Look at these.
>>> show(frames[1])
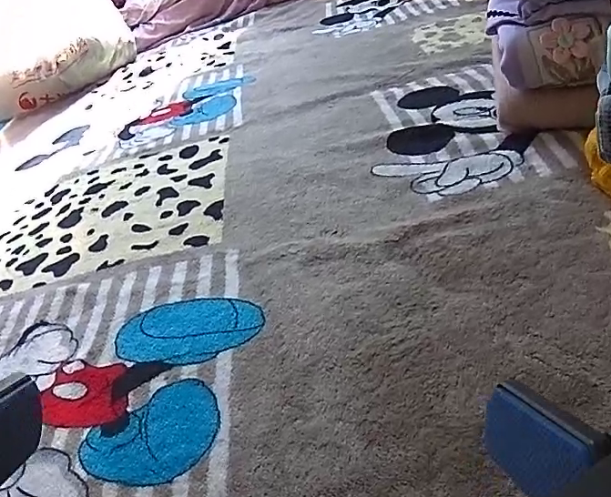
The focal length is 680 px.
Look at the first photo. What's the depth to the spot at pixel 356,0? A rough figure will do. Close to 1217 millimeters.
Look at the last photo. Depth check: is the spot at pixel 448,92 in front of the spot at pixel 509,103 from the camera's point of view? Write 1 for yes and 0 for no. 0
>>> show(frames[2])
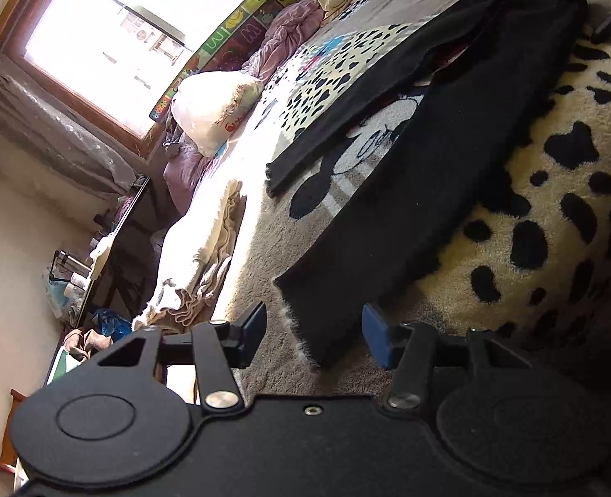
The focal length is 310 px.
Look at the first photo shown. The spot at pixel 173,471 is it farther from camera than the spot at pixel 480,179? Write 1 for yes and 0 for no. 0
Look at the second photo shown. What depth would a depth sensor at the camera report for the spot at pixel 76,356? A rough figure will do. Depth: 854 millimeters.
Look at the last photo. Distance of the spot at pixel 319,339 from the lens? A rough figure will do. I'd say 206 millimeters.
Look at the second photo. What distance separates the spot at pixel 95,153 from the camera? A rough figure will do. 1478 millimeters from the camera.
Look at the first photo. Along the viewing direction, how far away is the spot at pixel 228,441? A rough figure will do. Around 380 millimeters.
